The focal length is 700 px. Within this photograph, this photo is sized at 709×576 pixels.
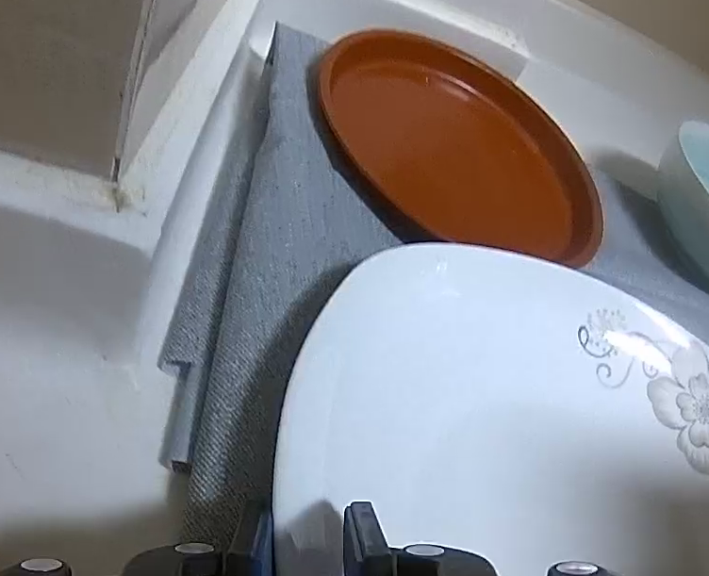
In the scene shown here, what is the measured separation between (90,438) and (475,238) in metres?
0.171

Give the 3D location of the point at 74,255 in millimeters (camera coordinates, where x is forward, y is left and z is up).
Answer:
(164, 69, 9)

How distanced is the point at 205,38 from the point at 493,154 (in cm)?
16.0

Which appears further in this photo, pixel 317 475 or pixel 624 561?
pixel 624 561

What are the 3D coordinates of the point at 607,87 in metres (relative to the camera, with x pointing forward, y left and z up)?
(0.510, -0.200, 0.160)

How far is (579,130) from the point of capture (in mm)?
444

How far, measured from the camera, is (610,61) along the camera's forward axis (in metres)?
0.498

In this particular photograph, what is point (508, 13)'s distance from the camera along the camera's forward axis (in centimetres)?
35.3

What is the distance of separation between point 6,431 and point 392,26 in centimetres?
27.7

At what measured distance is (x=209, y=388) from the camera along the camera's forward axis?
0.617ft

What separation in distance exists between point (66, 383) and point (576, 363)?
0.164 meters

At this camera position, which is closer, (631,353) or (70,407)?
(70,407)

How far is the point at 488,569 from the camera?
0.312 ft

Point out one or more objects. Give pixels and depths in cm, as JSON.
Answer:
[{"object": "flowered plate", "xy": [478, 398], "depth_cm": 21.4}]

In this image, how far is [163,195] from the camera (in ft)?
0.575

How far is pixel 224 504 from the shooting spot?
16.8 cm

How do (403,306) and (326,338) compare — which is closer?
(326,338)

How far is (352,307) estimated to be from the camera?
19.8 centimetres
